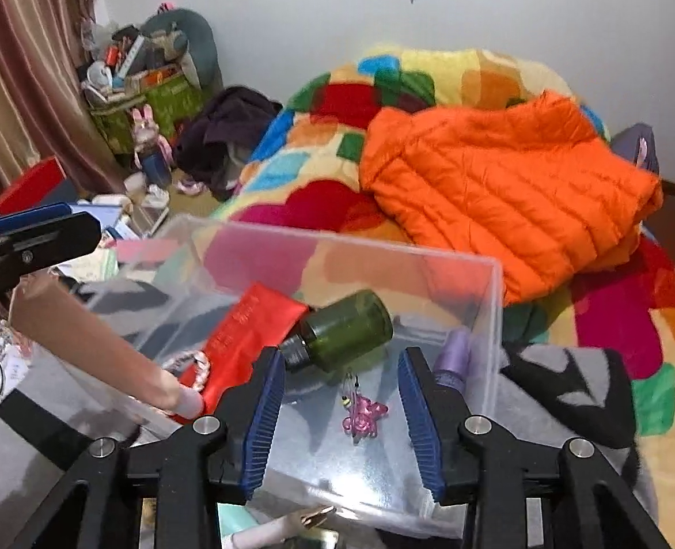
The point at <435, 121> lies at roughly 20.4 inches from the camera.
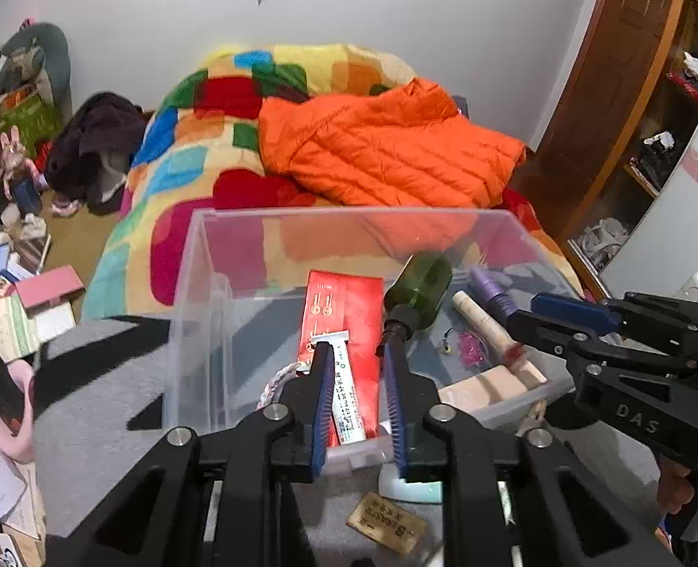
The point at <368, 196> lies at roughly 17.3 inches from the camera.
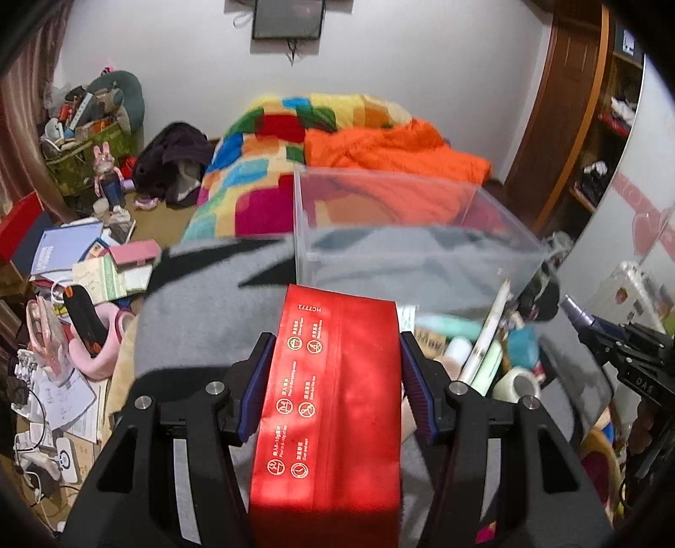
The point at <210, 151> lies at roughly 29.4 inches from the camera.
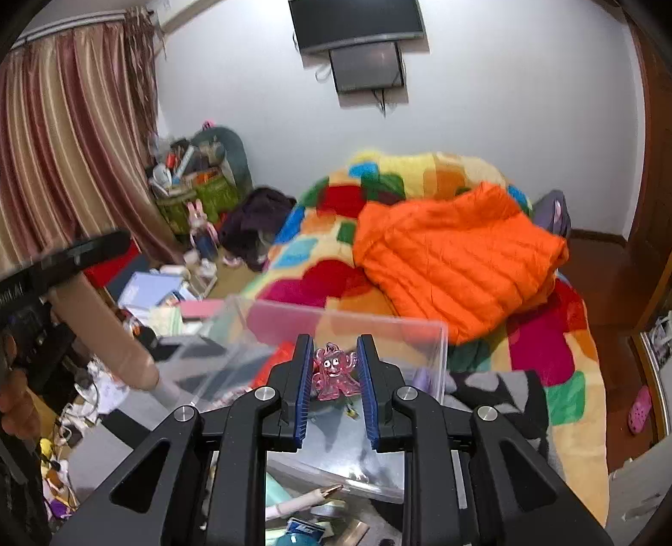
The point at <257, 108> lies at roughly 59.0 inches from the camera.
